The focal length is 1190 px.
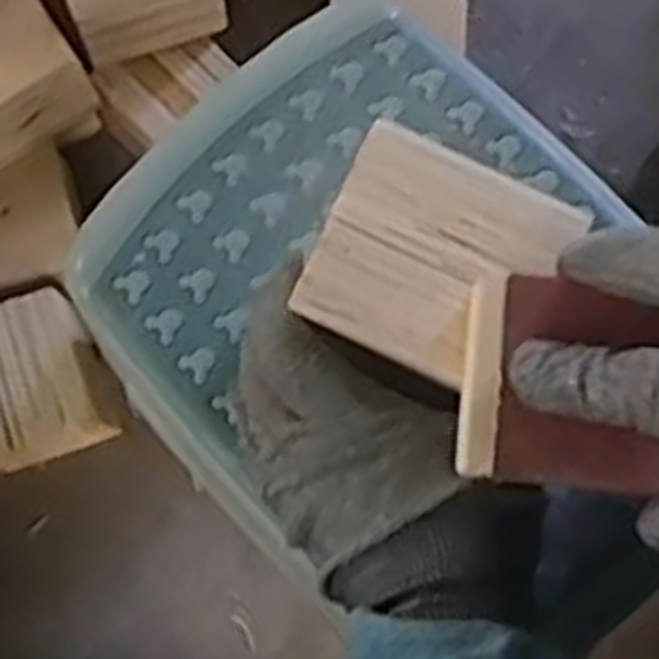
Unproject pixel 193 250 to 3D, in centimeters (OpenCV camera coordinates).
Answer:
(-6.4, -3.7, 55.9)

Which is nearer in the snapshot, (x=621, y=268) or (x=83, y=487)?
(x=621, y=268)

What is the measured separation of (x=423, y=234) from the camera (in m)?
0.46

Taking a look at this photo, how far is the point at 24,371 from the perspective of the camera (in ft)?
2.54

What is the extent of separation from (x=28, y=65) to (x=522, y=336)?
459mm

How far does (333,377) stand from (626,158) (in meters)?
0.49

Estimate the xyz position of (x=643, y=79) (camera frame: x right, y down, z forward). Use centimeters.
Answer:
(23.4, -18.6, 89.0)

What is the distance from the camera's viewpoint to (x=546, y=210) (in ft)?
1.50

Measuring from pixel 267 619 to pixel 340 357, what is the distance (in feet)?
1.35

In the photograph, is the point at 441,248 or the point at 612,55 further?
the point at 612,55

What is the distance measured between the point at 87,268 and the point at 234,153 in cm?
9.1

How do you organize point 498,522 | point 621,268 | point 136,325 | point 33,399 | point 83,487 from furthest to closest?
point 83,487 → point 33,399 → point 136,325 → point 498,522 → point 621,268

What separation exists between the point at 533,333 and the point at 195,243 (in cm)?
20.0

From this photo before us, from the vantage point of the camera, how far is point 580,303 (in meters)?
0.42

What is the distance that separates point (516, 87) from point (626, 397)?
21.53 inches

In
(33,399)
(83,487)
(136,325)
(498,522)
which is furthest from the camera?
(83,487)

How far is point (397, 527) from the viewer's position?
0.44 meters

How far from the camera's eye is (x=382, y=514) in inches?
17.48

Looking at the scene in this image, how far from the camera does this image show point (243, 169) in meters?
0.56

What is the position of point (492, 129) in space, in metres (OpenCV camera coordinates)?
(0.077, -0.095, 0.565)

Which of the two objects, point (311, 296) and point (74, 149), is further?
point (74, 149)

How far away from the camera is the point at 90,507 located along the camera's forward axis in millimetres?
862

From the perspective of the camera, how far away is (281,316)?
1.525 feet
